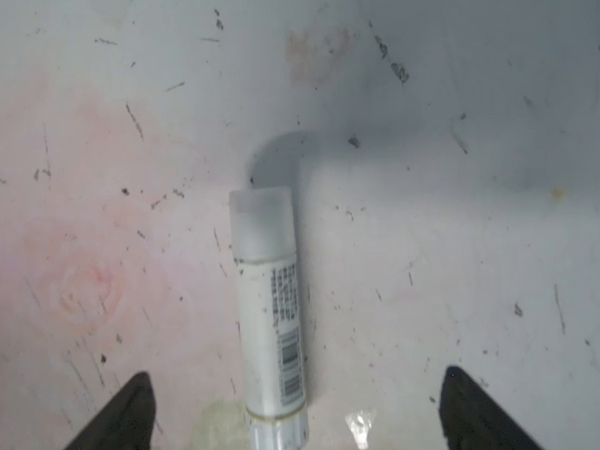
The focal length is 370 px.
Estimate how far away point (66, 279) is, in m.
0.180
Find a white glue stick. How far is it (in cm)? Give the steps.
Location: (270, 307)
Endpoints: (239, 326), (302, 321)
Size in pixels = √((302 − 239)² + (326 − 321)²) = 63 px
Physical size ≈ 2.4 cm
Distance from the camera = focal length × physical size / size in pixels = 370 × 2.4 / 63 = 14.1 cm
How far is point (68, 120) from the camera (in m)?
0.177
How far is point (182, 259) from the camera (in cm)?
17.0
